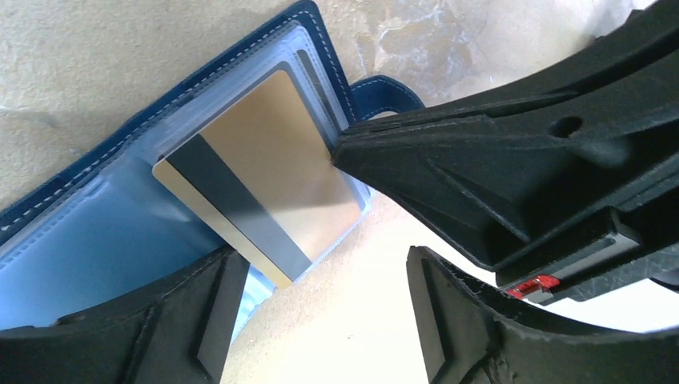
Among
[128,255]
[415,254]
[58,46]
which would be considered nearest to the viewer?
[58,46]

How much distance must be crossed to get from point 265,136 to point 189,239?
47mm

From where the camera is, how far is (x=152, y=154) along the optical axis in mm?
105

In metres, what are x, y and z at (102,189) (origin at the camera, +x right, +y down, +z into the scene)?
(-0.073, -0.002, 0.102)

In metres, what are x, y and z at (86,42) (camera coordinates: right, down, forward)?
(-0.071, -0.042, 0.094)

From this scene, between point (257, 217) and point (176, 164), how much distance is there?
3.7 centimetres

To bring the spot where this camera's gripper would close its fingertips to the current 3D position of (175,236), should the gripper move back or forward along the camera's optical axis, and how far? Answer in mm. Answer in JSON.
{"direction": "back", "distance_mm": 26}

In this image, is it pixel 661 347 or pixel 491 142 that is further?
pixel 491 142

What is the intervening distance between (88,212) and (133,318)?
0.050 m

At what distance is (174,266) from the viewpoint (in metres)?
0.125

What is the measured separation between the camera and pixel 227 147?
114 millimetres

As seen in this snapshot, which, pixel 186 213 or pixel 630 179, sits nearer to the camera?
pixel 630 179

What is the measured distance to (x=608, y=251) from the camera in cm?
10.5

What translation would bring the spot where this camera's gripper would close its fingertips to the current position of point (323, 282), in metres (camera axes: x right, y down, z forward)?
(-0.005, 0.028, 0.058)

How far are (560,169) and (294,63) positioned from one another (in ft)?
0.319

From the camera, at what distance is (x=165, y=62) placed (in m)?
0.108

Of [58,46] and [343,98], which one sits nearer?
[58,46]

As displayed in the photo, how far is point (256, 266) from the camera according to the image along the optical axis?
5.64 inches

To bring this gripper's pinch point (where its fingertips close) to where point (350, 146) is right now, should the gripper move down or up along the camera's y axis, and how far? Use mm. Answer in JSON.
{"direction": "up", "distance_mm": 43}

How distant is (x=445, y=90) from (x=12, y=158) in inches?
7.78

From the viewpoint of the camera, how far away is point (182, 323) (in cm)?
8.9

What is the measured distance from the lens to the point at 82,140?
102mm

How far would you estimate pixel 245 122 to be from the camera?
0.377ft

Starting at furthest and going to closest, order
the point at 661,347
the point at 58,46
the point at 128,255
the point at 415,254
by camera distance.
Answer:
the point at 415,254 → the point at 128,255 → the point at 58,46 → the point at 661,347

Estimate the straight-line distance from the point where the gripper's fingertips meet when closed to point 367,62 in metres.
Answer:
0.089

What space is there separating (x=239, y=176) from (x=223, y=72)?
1.40 inches

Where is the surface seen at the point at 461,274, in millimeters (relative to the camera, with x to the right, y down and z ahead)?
(37, 25, 109)
